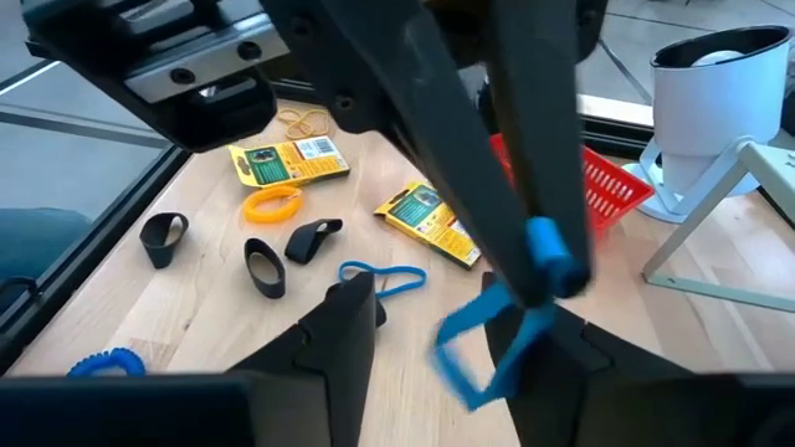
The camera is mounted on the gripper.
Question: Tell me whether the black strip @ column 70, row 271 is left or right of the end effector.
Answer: Left.

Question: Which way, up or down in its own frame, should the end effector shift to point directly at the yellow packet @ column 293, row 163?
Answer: Down.

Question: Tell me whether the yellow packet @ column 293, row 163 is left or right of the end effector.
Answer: Left.

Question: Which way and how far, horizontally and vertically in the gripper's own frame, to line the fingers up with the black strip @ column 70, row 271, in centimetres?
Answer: Left 26.2 centimeters and down 8.8 centimeters.

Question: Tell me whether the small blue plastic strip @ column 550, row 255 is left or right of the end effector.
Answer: Right.

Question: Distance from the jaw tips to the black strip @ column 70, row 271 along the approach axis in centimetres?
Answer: 17.9 centimeters.

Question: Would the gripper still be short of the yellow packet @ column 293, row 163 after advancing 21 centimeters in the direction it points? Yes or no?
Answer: Yes.

